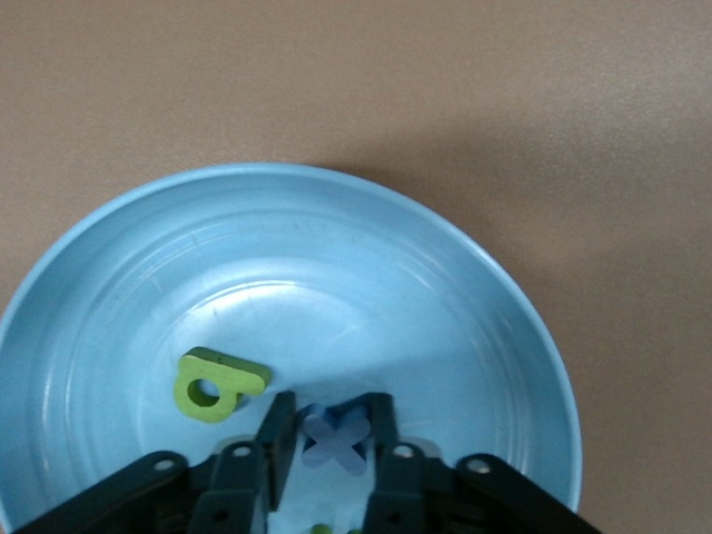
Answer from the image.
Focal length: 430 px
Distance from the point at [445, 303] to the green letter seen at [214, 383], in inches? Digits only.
3.4

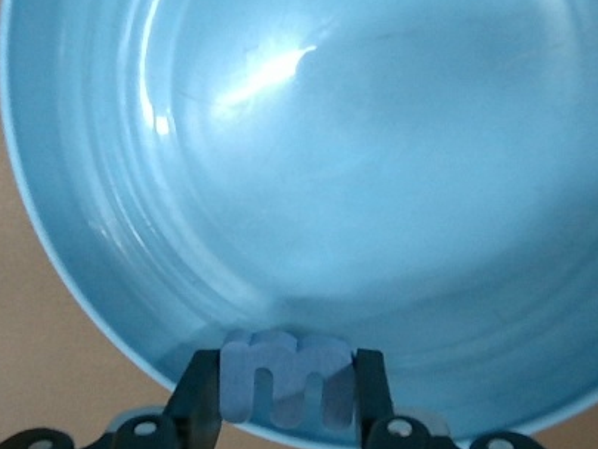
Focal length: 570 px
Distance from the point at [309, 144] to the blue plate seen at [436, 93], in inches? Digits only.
1.5

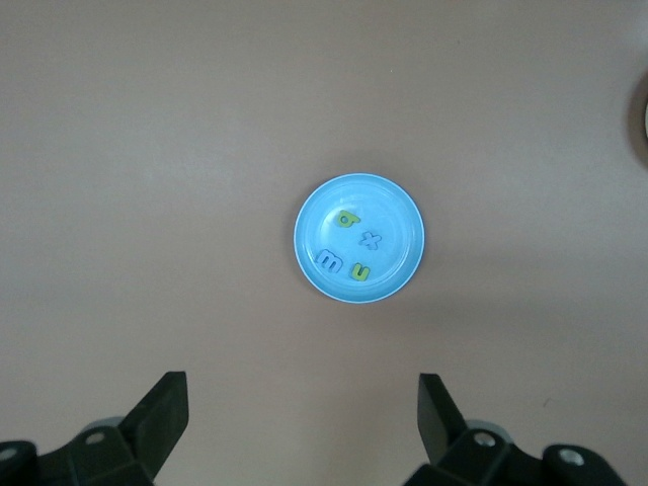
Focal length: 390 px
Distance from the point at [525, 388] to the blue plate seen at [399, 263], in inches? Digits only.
12.1

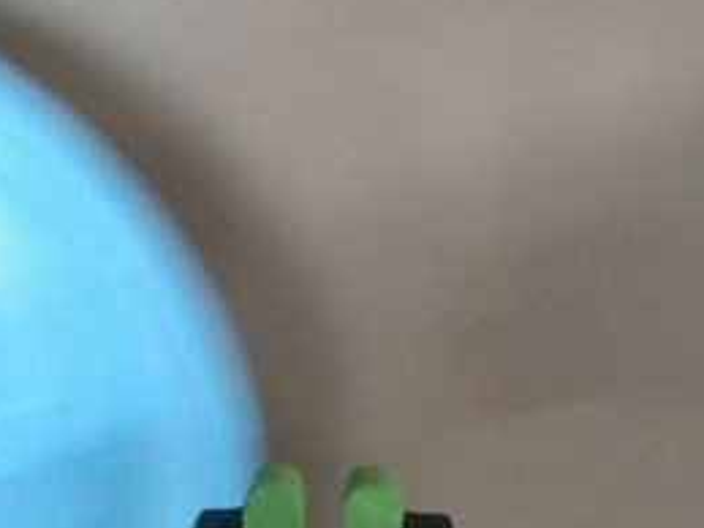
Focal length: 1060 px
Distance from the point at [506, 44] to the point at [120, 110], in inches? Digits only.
3.1

